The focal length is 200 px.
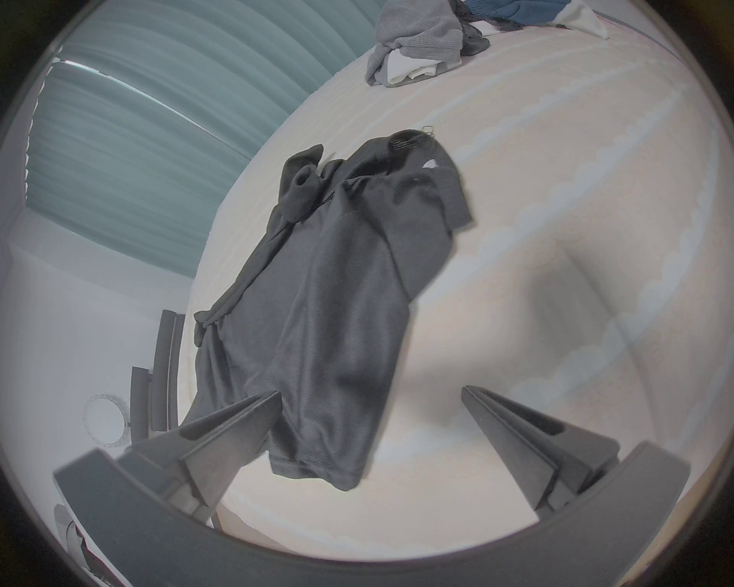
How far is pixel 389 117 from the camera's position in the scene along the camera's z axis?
19.7 centimetres

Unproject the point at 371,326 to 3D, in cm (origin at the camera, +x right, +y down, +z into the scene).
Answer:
(0.3, 2.0, 12.0)

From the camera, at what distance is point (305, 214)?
0.201 metres

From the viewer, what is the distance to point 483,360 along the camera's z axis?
88 millimetres

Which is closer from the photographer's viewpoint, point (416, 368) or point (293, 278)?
point (416, 368)

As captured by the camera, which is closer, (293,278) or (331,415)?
(331,415)

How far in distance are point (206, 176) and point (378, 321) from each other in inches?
70.91

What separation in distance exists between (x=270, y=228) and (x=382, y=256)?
0.176m

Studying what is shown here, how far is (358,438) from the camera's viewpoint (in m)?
0.105

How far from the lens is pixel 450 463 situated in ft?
0.261

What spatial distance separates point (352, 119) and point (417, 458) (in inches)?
16.29

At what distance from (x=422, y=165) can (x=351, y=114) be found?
0.264 meters

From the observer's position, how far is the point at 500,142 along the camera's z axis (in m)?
0.107

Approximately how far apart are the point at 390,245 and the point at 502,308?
0.262 feet

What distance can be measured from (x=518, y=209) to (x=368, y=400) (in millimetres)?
145

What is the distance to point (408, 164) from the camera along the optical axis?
0.459 feet

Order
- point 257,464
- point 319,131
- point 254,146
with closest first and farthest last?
1. point 257,464
2. point 319,131
3. point 254,146

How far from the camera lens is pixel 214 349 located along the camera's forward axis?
0.281m

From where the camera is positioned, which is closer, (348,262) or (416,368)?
(416,368)

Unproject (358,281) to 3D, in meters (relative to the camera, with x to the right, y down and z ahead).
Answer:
(-0.005, -0.008, 0.130)

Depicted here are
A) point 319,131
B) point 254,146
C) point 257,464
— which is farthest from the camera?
point 254,146

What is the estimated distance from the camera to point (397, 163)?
0.474 feet

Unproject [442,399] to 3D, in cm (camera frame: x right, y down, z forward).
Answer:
(4.0, 5.6, 9.4)
